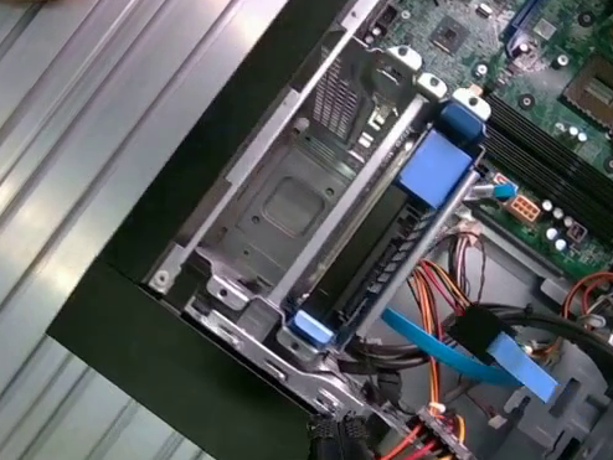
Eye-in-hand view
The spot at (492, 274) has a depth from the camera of 0.354m.
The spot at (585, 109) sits 0.352m from the camera.
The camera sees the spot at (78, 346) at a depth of 0.180m.
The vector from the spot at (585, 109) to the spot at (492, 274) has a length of 0.133m.
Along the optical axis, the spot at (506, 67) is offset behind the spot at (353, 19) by 0.156m.
